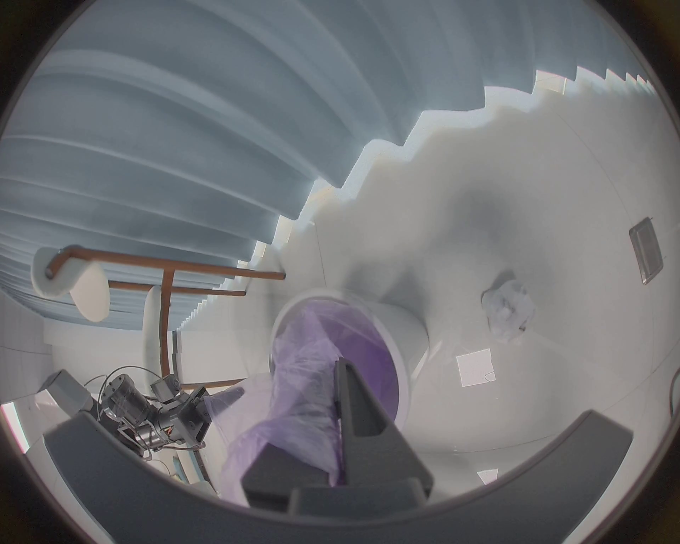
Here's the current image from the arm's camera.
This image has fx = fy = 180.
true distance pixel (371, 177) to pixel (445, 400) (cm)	56.6
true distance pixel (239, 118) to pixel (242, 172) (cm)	16.1
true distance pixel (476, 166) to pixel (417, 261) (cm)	25.1
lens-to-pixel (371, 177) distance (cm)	47.2
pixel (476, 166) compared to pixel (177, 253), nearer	pixel (476, 166)
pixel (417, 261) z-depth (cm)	37.8
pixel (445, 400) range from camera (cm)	29.1
